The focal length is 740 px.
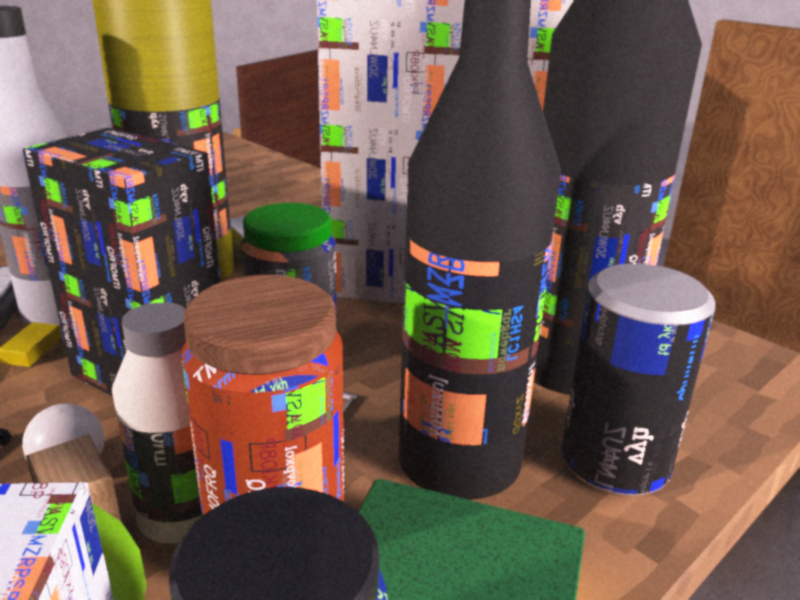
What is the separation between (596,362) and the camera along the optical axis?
40.1 cm

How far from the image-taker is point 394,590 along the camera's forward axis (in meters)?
0.331

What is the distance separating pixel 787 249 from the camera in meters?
1.514

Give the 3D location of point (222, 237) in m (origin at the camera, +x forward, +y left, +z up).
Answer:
(0.648, 0.156, 0.055)

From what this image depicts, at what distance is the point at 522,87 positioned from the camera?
0.337 meters

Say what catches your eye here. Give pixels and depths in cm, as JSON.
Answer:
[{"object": "can", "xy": [635, 376], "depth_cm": 38.8}, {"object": "box", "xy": [120, 236], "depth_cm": 42.4}]

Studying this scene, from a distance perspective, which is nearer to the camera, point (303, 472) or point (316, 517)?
point (316, 517)

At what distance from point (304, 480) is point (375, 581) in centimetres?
11.1

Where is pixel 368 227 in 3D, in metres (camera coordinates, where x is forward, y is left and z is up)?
(0.603, 0.026, 0.059)

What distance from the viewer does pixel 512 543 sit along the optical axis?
0.358 m

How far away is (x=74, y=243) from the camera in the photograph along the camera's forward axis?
45.4 cm

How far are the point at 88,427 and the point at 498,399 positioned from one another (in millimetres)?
231

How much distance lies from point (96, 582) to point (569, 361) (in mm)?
362

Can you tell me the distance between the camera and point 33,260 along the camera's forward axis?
55.4 cm

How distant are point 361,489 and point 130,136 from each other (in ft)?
0.871

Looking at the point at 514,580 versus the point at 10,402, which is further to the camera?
the point at 10,402

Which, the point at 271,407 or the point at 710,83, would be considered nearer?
the point at 271,407

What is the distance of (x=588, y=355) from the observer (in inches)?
16.00
